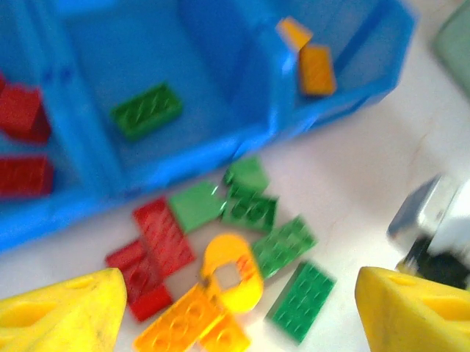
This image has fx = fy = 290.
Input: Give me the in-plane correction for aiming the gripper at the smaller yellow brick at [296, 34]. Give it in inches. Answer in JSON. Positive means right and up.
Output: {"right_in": 2.6, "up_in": 3.0}
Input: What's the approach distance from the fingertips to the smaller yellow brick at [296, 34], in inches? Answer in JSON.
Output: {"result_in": 12.0}
